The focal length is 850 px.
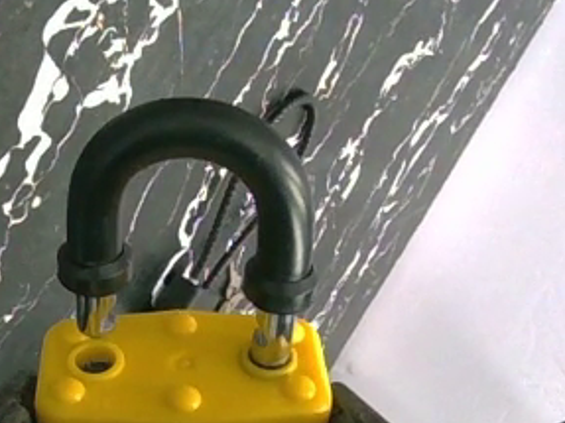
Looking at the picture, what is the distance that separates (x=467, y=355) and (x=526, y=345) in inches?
2.03

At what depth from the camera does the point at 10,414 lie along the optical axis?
0.371 feet

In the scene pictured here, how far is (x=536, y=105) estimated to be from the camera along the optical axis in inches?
30.50

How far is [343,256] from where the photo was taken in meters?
0.63

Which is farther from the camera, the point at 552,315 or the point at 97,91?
the point at 552,315

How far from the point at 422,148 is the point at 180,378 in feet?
1.77

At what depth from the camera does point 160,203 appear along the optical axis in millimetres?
369

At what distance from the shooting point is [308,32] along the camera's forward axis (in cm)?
40.0

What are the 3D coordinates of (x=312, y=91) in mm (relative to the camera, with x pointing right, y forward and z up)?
(14, 436, 59)

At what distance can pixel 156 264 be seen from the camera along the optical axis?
395mm

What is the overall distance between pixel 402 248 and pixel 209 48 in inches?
17.87

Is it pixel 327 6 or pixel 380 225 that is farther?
pixel 380 225

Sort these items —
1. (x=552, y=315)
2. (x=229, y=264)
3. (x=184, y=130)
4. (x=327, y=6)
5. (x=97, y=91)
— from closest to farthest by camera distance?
1. (x=184, y=130)
2. (x=97, y=91)
3. (x=327, y=6)
4. (x=229, y=264)
5. (x=552, y=315)

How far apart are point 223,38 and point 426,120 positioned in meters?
0.30

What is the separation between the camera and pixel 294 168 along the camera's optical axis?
4.44 inches

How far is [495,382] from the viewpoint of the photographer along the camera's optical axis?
30.43 inches

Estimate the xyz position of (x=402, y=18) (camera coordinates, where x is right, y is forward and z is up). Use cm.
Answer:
(6.4, 48.4, 10.4)

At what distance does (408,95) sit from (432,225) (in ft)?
0.82

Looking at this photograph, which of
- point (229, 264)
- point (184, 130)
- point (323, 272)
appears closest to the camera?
point (184, 130)

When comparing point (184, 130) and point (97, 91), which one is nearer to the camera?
point (184, 130)

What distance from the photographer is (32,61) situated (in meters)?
0.26

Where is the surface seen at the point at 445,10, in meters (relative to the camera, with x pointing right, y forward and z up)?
(0.096, 0.535, 0.119)

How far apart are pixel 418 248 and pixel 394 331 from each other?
8.1cm
